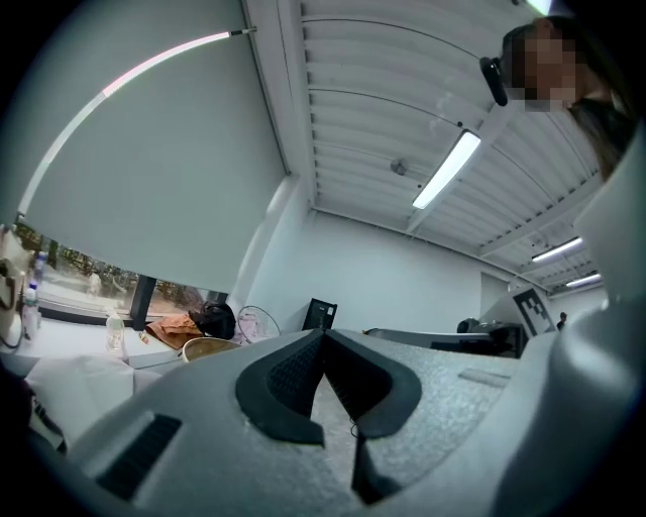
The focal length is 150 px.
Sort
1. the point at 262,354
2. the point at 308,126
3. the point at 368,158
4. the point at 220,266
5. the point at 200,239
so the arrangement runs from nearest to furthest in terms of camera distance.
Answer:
1. the point at 262,354
2. the point at 200,239
3. the point at 220,266
4. the point at 308,126
5. the point at 368,158

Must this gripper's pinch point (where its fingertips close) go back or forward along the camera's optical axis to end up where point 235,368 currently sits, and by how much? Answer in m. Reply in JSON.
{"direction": "back", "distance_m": 0.056}

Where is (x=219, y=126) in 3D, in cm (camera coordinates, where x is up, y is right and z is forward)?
(93.5, -76.4, 79.3)

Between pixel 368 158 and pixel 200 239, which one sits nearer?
pixel 200 239

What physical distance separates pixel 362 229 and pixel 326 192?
1.03 metres

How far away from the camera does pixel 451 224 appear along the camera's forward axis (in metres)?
2.40

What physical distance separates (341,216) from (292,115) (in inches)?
80.94

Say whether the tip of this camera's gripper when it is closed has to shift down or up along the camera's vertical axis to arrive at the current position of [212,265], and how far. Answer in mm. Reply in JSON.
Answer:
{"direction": "down", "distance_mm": 49}

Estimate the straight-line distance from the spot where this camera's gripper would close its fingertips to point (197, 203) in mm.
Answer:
1264

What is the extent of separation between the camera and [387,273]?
2.71 metres

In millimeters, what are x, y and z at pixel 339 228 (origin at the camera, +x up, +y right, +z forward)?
(497, 320, 2992)

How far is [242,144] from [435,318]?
388.3 centimetres

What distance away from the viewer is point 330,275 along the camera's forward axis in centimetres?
269.1

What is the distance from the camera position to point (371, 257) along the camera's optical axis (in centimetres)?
280.4

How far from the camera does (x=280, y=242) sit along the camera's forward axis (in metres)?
2.07

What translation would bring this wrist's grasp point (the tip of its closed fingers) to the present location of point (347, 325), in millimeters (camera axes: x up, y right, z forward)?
(-1167, 400, 2309)

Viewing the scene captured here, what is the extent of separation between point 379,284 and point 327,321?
3.907 feet

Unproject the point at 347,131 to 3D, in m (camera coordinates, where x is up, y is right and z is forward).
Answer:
(1.500, 0.297, 1.571)

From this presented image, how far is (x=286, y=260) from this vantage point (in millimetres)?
2511

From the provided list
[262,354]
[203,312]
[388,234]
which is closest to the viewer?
[262,354]

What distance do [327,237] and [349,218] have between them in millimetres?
638

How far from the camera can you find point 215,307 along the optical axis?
1179 millimetres

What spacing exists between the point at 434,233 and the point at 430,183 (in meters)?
1.85

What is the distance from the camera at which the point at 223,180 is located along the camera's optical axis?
1.05 meters

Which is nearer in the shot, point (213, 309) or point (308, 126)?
point (213, 309)

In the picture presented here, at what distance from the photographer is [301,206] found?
253.0 centimetres

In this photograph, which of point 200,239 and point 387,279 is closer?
point 200,239
